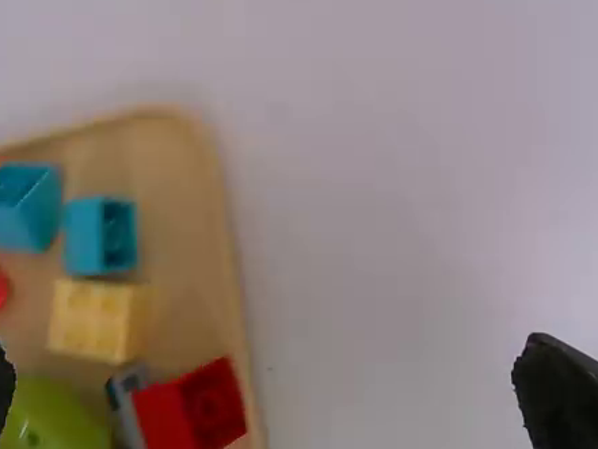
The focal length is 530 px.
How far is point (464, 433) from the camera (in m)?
0.200
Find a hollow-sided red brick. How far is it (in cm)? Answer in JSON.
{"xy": [195, 413], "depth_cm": 20.2}
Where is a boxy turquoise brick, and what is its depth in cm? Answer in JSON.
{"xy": [101, 238], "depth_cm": 22.1}
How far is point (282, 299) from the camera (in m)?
0.226
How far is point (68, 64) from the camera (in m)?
0.273
